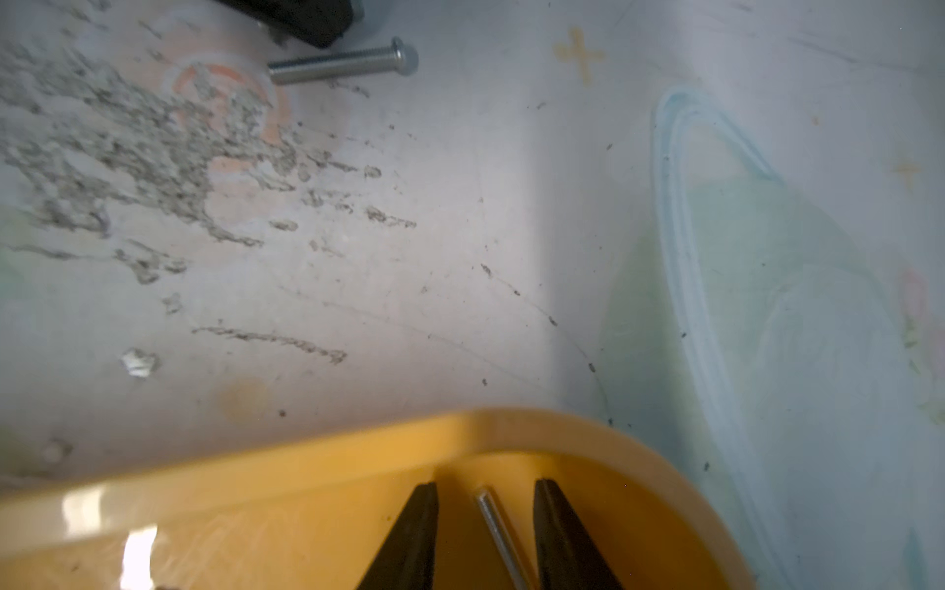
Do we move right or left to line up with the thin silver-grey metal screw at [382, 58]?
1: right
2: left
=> 2
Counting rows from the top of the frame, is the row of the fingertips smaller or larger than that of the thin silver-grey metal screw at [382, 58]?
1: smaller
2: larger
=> 2
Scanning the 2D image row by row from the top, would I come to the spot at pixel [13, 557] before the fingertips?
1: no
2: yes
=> 1
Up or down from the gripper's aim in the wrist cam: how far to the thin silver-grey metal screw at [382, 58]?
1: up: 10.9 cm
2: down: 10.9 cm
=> 1
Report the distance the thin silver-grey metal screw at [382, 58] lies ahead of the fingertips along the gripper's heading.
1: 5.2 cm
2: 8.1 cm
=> 2
